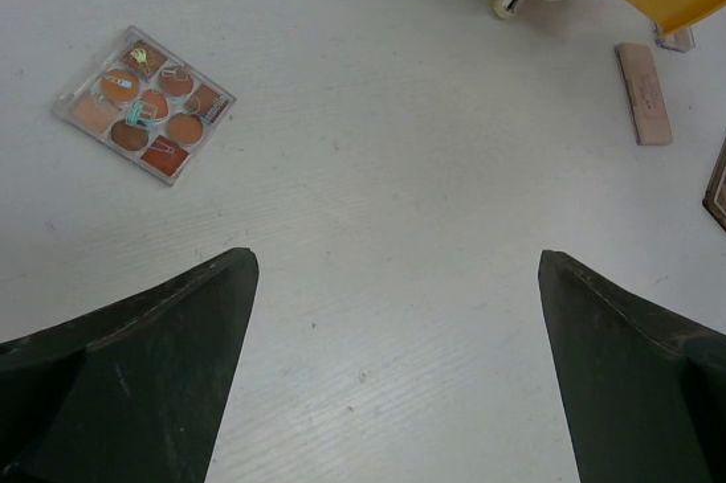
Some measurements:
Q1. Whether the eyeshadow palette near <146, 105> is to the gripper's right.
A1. Nope

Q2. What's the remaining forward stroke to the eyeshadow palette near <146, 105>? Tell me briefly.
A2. 0.148 meters ahead.

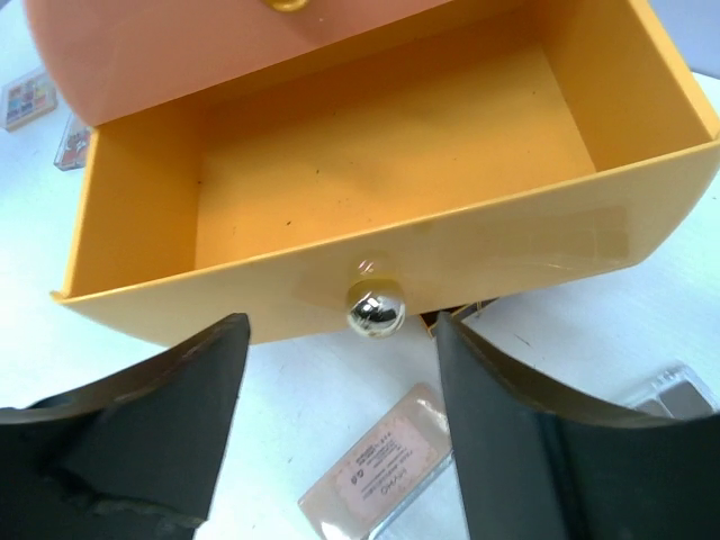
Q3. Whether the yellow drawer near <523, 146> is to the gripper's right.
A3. Yep

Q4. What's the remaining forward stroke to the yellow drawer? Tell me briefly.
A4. 0.100 meters ahead.

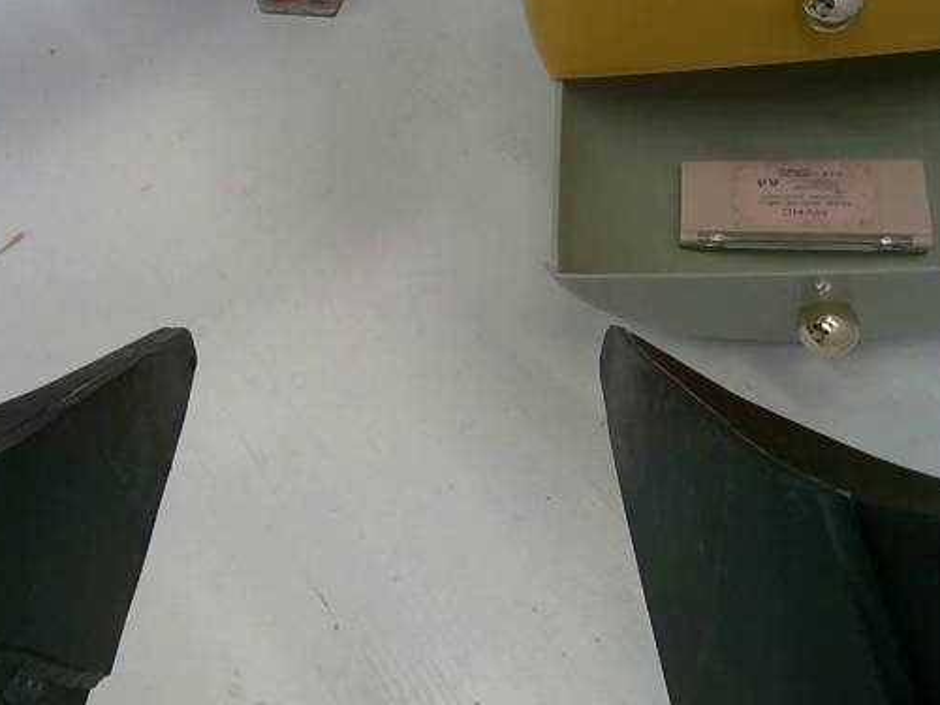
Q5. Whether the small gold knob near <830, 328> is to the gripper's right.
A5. Yep

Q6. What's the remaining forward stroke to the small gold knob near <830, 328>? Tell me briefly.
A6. 0.081 meters ahead.

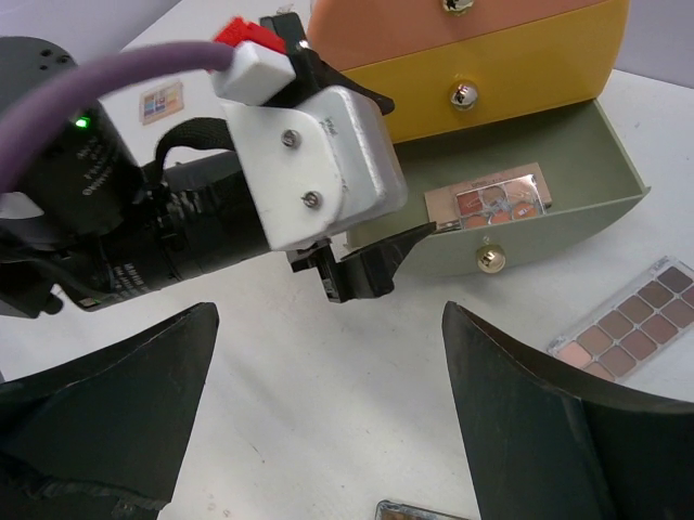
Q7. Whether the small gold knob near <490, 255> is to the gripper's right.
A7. Yep

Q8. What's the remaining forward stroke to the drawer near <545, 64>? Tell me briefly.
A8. 0.225 meters ahead.

